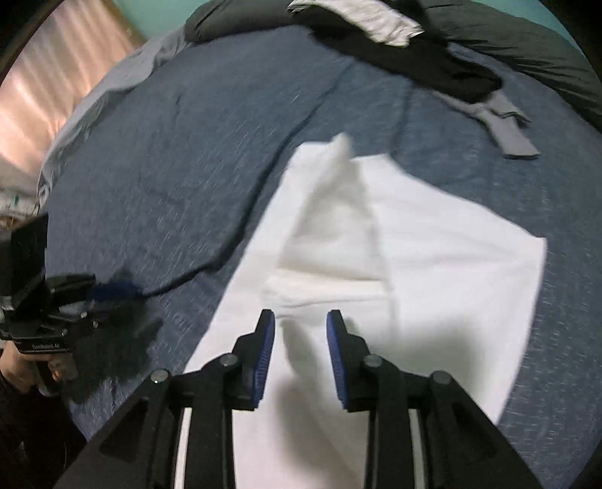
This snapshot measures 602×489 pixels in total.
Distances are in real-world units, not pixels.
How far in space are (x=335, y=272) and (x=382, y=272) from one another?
0.03 meters

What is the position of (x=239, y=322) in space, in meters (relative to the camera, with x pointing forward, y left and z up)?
(0.158, 0.045, -0.047)

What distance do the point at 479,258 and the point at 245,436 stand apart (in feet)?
0.70

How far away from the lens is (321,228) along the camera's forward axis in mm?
166

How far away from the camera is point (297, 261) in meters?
0.16

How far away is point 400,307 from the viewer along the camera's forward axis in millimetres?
139

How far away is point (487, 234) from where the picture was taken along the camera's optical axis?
0.14 m

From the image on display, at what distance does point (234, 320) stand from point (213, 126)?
25.7 cm

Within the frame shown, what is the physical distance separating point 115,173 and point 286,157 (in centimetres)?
33.9

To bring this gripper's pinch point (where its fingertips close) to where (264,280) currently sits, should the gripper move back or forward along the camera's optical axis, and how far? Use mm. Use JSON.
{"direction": "forward", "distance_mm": 36}

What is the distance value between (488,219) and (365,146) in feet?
0.43

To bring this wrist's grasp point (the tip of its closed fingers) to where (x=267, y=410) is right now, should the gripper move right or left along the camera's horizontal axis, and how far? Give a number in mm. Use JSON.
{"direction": "left", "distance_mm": 25}

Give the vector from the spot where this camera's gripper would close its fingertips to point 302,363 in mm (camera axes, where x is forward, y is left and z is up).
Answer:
(10, 1, -31)

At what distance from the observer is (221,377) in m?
0.07

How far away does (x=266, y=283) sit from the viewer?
0.536ft

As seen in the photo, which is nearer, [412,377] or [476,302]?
[412,377]

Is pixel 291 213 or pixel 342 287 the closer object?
pixel 342 287

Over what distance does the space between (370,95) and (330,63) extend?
5.49 inches

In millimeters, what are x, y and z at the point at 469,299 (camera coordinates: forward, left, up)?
(127, -113, -29)

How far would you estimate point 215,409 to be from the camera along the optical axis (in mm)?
52

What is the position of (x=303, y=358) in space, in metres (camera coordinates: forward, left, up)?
(0.140, -0.001, -0.064)

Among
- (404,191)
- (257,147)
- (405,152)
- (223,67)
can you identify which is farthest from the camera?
(223,67)

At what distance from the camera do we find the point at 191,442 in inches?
1.56

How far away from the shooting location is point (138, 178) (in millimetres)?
265

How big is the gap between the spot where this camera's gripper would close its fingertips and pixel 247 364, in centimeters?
5.6

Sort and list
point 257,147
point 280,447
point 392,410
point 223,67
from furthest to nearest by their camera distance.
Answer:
point 223,67 > point 257,147 > point 280,447 > point 392,410

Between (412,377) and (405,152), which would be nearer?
(412,377)
